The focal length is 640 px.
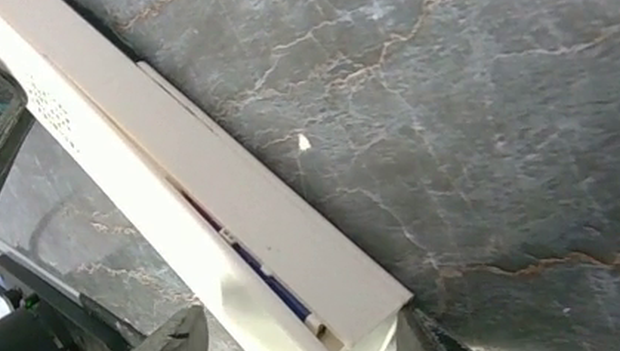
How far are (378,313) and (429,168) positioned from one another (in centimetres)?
3.7

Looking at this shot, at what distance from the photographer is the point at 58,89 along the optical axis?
0.18 metres

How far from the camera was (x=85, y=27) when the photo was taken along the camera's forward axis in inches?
7.44

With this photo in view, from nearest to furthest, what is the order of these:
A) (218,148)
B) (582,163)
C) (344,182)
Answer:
(582,163), (344,182), (218,148)

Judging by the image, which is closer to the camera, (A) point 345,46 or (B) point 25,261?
(A) point 345,46

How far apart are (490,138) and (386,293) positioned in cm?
4.8

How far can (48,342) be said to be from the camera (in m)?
0.39

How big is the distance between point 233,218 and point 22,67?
87 millimetres

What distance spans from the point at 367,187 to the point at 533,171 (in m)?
0.04

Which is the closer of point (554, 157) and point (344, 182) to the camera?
point (554, 157)

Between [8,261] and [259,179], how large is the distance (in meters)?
0.36

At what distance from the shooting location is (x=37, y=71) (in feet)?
0.60

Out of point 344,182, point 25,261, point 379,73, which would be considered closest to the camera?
point 379,73

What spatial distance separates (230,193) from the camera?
15.6 centimetres

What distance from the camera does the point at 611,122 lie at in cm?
9.4

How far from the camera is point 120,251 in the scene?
0.918 ft

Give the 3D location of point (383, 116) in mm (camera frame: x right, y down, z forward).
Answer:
(14, -11, 127)

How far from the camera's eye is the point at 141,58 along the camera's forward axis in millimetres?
187

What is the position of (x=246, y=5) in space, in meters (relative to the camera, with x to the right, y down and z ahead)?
(-0.014, -0.036, 0.143)

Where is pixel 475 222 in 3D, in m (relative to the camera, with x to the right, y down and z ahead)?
(0.032, 0.009, 0.122)

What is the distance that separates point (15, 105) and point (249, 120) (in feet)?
0.27

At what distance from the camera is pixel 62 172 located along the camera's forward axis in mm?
287
